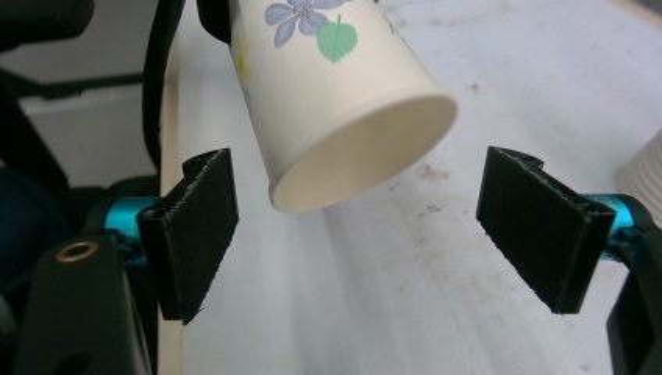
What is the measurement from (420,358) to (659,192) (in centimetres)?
17.8

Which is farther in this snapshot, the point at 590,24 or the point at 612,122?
the point at 590,24

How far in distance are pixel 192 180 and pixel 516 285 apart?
0.607ft

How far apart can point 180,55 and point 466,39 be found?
294 millimetres

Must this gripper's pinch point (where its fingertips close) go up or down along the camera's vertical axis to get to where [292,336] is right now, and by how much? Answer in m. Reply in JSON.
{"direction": "down", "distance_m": 0.071}

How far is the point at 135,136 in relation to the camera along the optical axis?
119.0 centimetres

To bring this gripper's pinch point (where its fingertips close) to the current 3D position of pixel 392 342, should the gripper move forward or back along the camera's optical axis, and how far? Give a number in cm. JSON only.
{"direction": "forward", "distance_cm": 6.1}

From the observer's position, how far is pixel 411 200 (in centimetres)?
22.8

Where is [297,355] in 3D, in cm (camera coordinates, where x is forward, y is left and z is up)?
(17.0, 1.7, -8.5)

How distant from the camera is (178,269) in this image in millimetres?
74

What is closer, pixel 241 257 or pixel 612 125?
pixel 241 257

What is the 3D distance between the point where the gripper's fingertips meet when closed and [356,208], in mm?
113

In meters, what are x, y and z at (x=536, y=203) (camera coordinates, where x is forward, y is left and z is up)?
(0.083, -0.050, -0.004)

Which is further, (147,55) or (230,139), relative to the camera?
(147,55)

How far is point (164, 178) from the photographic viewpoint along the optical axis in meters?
0.241

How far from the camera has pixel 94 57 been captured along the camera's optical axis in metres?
1.483

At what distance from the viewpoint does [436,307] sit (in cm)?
18.5

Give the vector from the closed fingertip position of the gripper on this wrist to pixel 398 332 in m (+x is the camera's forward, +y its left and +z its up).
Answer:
(0.065, -0.027, -0.069)

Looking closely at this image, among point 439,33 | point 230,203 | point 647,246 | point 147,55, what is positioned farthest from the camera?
point 439,33

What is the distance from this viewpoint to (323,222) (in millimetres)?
218

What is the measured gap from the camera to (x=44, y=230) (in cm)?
27.9

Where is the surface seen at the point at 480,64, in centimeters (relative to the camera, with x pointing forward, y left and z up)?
(32.7, -14.5, 11.8)

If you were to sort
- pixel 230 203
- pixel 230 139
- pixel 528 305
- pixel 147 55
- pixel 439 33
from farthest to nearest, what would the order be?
1. pixel 439 33
2. pixel 147 55
3. pixel 230 139
4. pixel 528 305
5. pixel 230 203

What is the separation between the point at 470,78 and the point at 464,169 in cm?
11.5

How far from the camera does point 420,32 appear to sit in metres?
0.364

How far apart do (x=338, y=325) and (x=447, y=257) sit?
0.251 feet

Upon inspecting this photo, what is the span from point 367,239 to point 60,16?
1.059ft
